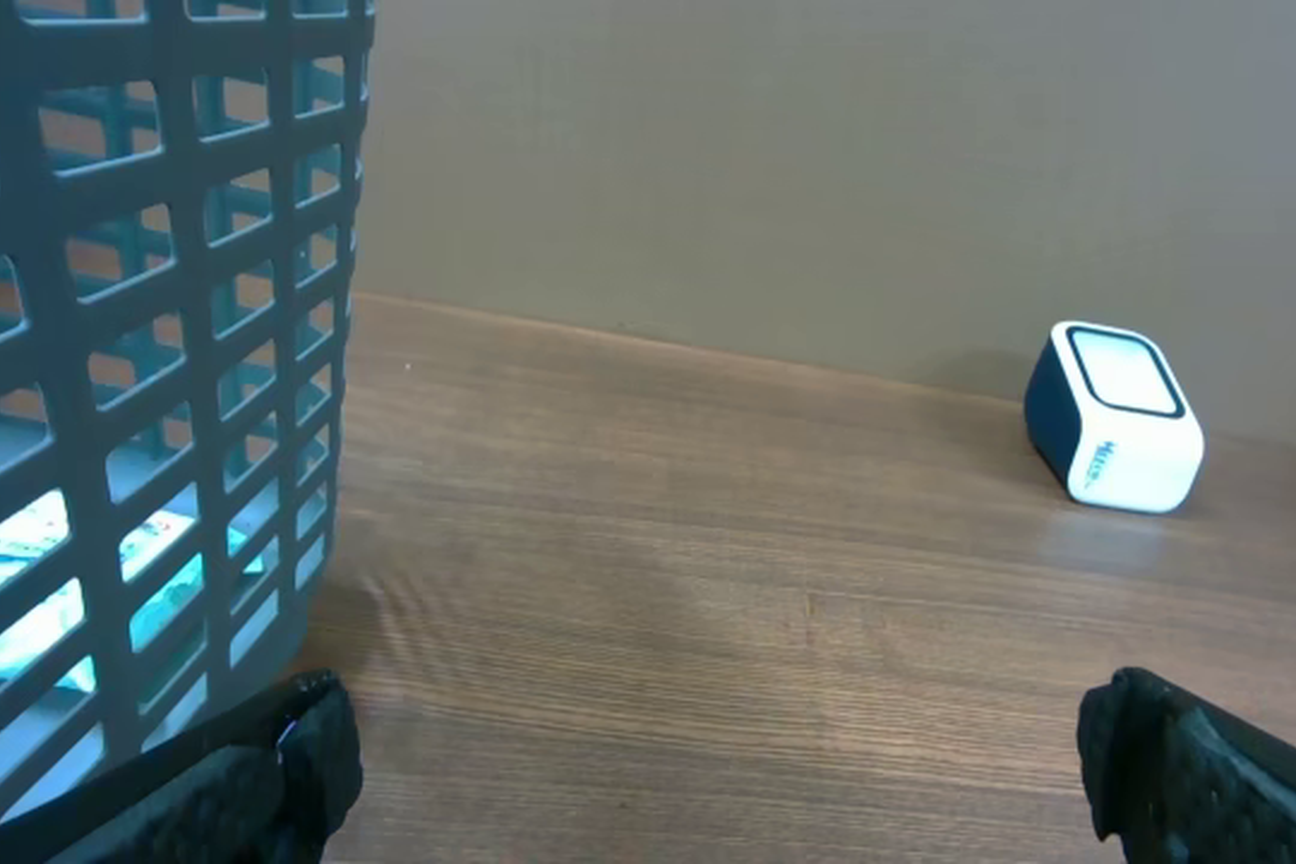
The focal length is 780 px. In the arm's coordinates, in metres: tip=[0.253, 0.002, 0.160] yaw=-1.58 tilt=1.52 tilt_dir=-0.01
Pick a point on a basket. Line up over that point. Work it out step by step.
Basket: at (162, 118)
Where the gripper would land: below the picture
Offset right in the picture ~ -0.117 m
Offset up in the picture ~ 0.090 m
Picture right, in the arm's axes = (cos(yaw), sin(yaw)) = (cos(-1.58), sin(-1.58)) = (-0.009, -1.000)
Picture up, in the arm's axes = (-sin(yaw), cos(yaw)) = (1.000, -0.009)
Move = offset right * picture right + offset up * picture up = -0.117 * (-0.009, -1.000) + 0.090 * (1.000, -0.009) = (0.091, 0.116) m
Goal = tip + move = (0.253, 0.002) + (0.091, 0.116) = (0.344, 0.118) m
Length of the move = sqrt(0.091**2 + 0.116**2) = 0.147 m
Lined up already (within 0.02 m)? 0.147 >= 0.02, so no
